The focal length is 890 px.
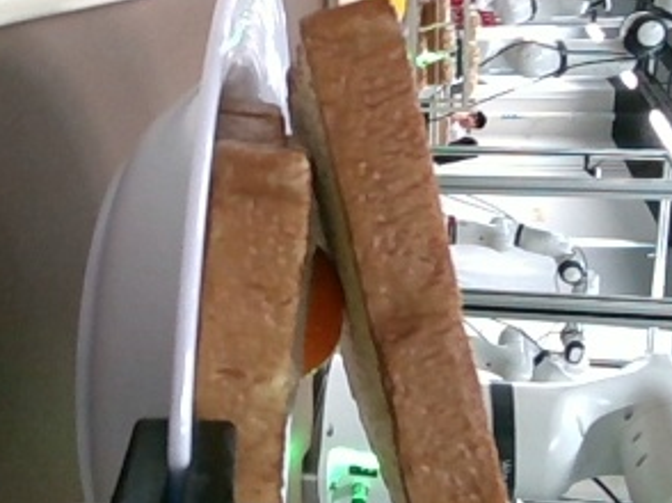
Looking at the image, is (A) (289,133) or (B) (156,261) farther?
(A) (289,133)

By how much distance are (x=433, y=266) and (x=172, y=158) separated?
52mm

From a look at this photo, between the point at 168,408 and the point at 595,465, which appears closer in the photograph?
the point at 168,408

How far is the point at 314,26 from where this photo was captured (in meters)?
0.17

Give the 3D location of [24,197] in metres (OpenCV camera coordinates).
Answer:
(-0.092, -0.016, 0.253)

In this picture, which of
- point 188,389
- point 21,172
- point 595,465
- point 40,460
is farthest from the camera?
point 595,465

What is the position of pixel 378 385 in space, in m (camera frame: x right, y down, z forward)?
(0.008, 0.025, 0.173)

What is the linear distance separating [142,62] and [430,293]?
0.22 metres

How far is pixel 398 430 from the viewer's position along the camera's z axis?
16.8cm

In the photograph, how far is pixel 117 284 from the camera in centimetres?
16.5

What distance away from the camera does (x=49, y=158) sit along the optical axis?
0.27 m

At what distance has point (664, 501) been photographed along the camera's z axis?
80.9 cm

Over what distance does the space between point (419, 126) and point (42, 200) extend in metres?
0.14

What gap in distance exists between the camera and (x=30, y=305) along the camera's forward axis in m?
0.26

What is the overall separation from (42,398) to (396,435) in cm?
14.7

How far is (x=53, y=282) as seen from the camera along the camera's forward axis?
277 mm

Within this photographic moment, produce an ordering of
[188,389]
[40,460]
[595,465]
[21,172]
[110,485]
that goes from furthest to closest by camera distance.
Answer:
[595,465]
[40,460]
[21,172]
[110,485]
[188,389]

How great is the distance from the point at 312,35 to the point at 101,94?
0.529 feet

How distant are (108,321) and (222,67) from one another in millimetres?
54

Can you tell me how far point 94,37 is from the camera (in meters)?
0.30

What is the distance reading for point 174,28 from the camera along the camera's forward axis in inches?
15.42

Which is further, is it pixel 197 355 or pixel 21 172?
pixel 21 172

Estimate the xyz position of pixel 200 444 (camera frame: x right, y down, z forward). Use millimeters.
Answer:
(-23, 32, 151)
